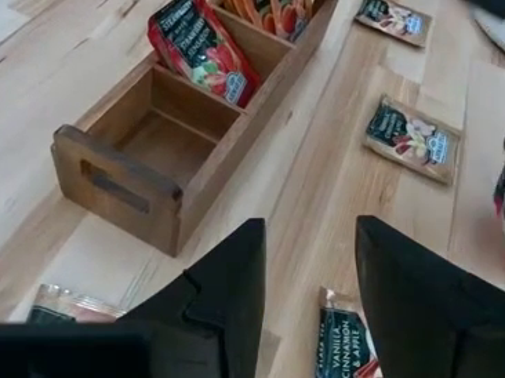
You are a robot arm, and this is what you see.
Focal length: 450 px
[request] After a 8 cm push forward along its pointing axis, is the end effector still shy of the wooden box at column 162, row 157?
[reply] Yes
[request] lateral offset of the wooden box from the gripper fingers?
[reply] Left 8.3 cm
